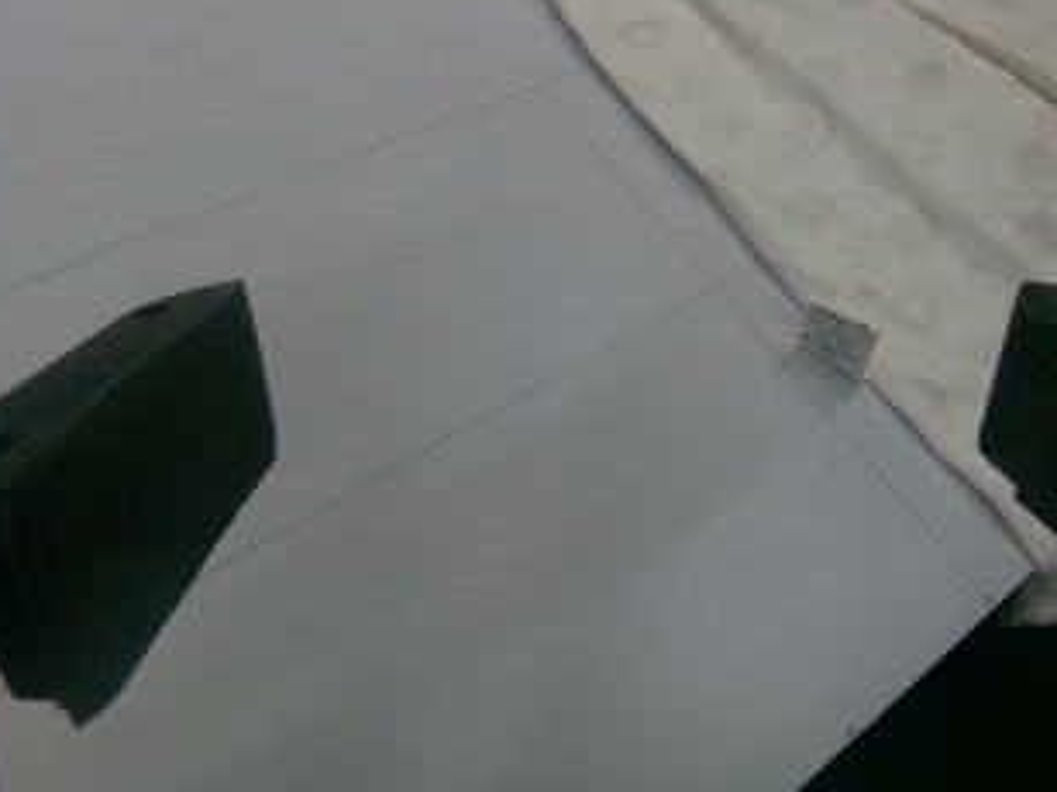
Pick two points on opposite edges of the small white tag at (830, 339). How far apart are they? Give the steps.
Actual size ≈ 1.8 cm
Endpoints: (803, 329), (871, 356)
Size in the image = √((871 - 803)² + (356 - 329)²) = 73 px
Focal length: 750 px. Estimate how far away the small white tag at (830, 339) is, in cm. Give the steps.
Distance = focal length · actual size / size in the image = 750 · 1.8 / 73 = 18.5 cm
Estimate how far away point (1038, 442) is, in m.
0.080
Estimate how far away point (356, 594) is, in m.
0.163
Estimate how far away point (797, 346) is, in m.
0.209
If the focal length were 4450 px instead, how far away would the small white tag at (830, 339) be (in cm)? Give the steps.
Distance = focal length · actual size / size in the image = 4450 · 1.8 / 73 = 109.7 cm
